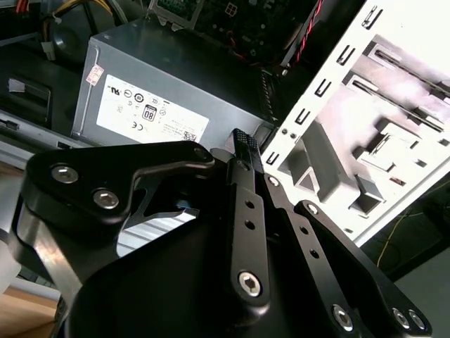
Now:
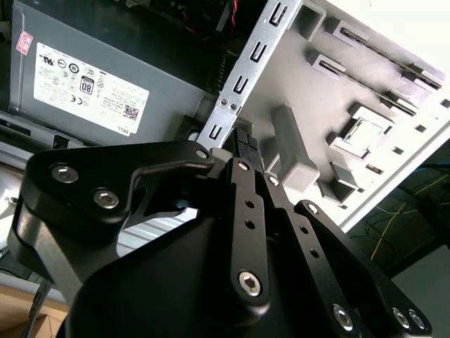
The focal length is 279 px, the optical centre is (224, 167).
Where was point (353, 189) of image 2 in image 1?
[379, 202]
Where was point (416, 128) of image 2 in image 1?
[440, 142]
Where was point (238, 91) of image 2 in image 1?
[300, 122]
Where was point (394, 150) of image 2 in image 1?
[417, 162]
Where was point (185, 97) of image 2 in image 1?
[243, 125]
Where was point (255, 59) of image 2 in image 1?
[319, 94]
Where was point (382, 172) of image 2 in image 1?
[404, 183]
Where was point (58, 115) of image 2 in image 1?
[118, 139]
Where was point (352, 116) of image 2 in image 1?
[380, 132]
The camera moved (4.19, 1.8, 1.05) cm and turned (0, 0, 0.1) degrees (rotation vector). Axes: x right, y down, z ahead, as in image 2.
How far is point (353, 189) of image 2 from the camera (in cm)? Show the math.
Same point in image 1: (379, 202)
Lens distortion: small
With the camera's turn undone = (379, 202) rotated by (0, 0, -0.1) degrees = (379, 202)
Shift in x = 379 - 353 = 26 px
Pixels from centre = 379 - 224 = 155 px
Depth = (focal length * move right - pixels from centre * move ahead) / shift = (279 * 4.19 - 155 * 1.05) / 26 = (1169.01 - 162.75) / 26 = 1006.26 / 26 = 38.7 cm
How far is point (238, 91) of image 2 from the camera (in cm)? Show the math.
Same point in image 1: (300, 122)
Lens distortion: small
With the camera's turn undone = (300, 122) rotated by (0, 0, -0.1) degrees = (300, 122)
Shift in x = 300 - 238 = 62 px
Pixels from centre = 300 - 224 = 76 px
Depth = (focal length * move right - pixels from centre * move ahead) / shift = (279 * 4.19 - 76 * 1.05) / 62 = (1169.01 - 79.8) / 62 = 1089.21 / 62 = 17.6 cm
